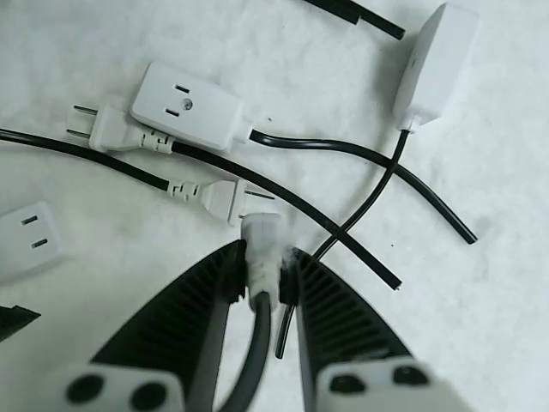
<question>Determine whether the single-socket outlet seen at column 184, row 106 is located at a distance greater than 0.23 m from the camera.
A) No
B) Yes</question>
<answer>A)</answer>
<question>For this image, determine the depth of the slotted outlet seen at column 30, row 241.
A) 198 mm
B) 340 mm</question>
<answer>A)</answer>
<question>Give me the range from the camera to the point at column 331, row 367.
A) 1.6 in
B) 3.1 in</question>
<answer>B)</answer>
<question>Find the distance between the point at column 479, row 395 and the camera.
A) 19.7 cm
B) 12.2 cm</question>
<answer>A)</answer>
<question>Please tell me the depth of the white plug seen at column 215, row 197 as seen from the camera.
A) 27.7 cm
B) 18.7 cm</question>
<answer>B)</answer>
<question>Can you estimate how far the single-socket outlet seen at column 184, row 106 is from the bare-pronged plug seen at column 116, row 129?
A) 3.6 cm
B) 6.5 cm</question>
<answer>A)</answer>
